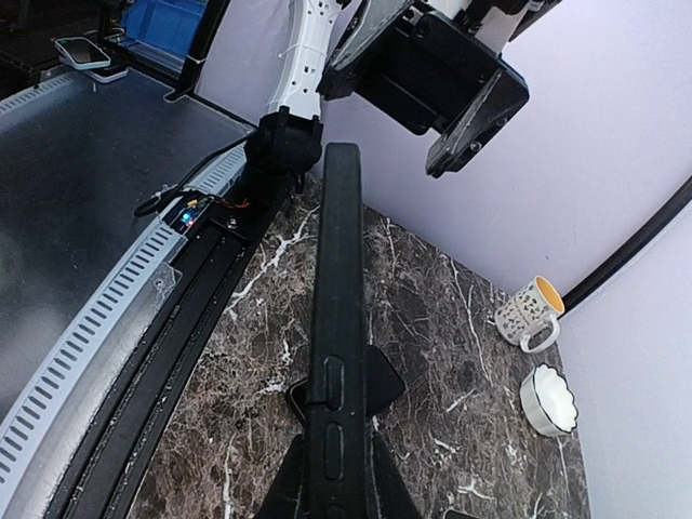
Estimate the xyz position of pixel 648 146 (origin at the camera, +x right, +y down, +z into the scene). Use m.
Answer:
(0.653, -0.238, 0.557)

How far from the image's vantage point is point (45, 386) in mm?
238

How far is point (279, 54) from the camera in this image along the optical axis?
60.3 centimetres

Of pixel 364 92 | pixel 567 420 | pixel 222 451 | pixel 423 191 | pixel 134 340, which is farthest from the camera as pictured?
pixel 423 191

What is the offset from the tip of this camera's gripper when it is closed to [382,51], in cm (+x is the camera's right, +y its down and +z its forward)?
(2.6, -17.1, 9.3)

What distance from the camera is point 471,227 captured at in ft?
2.492

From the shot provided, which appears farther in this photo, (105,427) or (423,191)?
(423,191)

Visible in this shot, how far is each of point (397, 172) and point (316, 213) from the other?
0.684ft

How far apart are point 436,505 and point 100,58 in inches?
34.30

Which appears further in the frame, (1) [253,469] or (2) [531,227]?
(2) [531,227]

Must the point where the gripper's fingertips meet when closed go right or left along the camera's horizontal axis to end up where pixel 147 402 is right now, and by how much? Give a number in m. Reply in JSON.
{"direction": "left", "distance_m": 0.168}

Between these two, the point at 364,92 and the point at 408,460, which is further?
the point at 408,460

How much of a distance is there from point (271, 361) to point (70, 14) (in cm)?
371.0

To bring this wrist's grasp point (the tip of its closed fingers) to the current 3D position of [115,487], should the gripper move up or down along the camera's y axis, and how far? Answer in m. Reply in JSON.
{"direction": "down", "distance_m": 0.130}

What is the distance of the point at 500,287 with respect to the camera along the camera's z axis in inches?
33.27

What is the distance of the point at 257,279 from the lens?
0.449 meters

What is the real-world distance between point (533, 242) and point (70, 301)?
33.32 inches

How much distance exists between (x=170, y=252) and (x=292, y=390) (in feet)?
0.687

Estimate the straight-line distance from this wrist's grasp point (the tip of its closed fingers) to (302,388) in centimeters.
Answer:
29.0

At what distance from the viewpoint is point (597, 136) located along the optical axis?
0.578m

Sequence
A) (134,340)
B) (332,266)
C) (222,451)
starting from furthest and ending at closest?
(134,340) → (222,451) → (332,266)

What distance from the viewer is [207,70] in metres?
0.634

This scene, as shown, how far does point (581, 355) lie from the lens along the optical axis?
2.345 feet

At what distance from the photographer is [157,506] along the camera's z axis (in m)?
0.231

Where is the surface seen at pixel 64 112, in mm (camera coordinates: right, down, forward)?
(-429, -233, 444)

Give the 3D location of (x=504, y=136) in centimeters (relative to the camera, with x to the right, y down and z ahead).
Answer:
(31.8, -23.4, 62.5)

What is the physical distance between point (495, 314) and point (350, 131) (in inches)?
17.68
